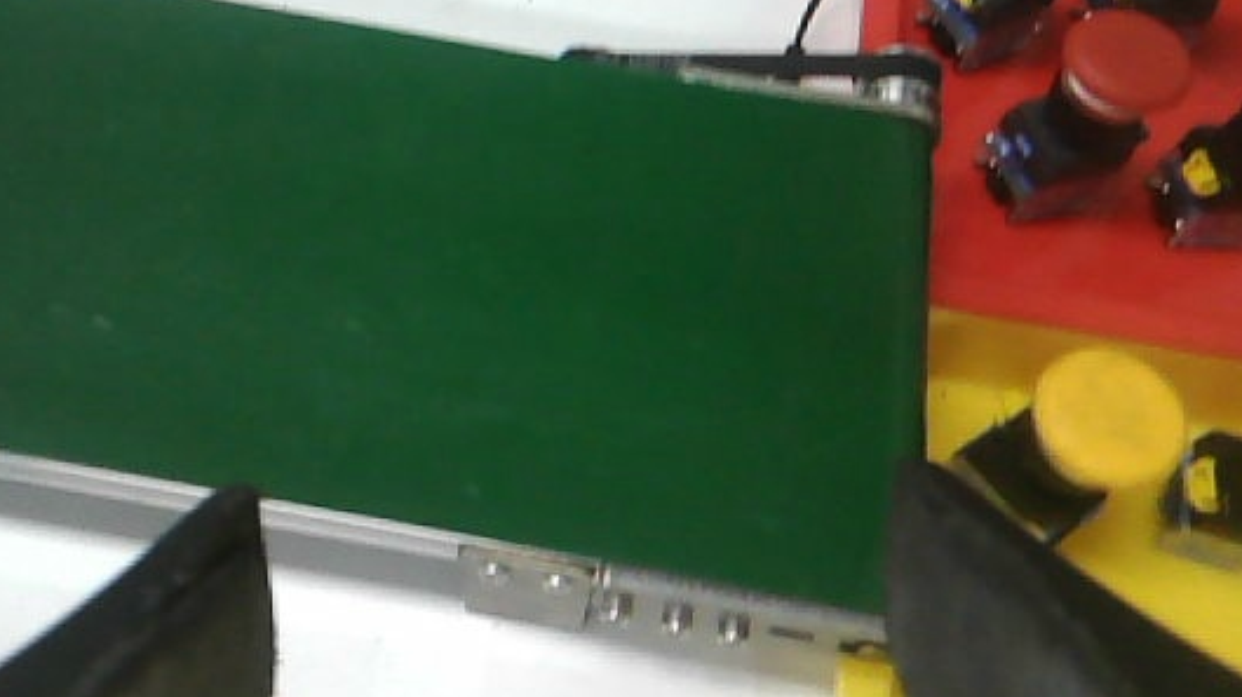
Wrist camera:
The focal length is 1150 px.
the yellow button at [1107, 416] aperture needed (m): 0.036
